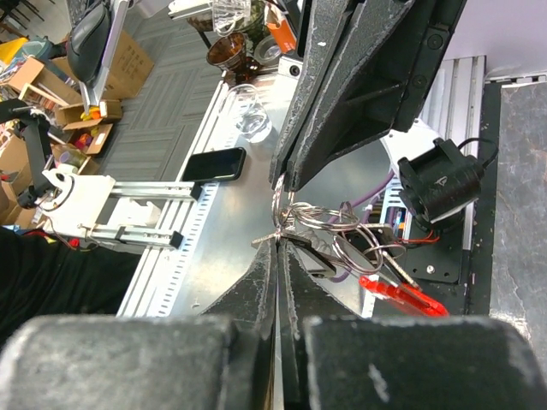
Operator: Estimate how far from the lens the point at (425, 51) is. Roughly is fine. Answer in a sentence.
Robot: The camera is separated from the point at (425, 51) by 16 cm.
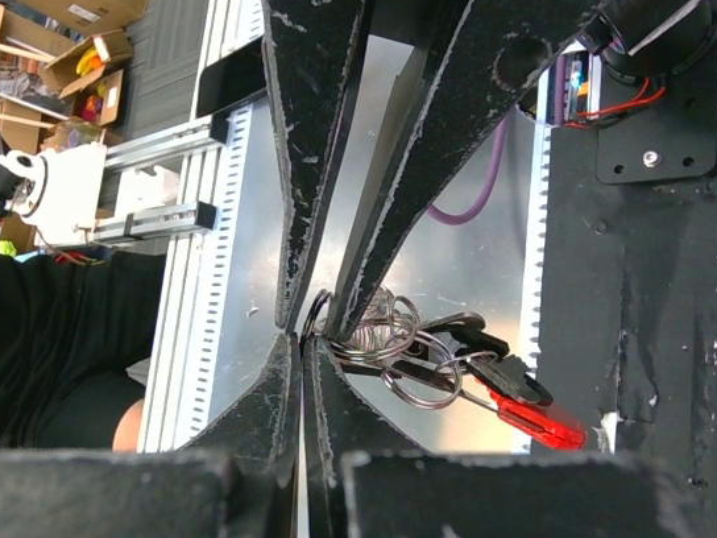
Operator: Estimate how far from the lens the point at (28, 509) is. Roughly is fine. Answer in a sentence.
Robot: The camera is separated from the point at (28, 509) by 3 cm.
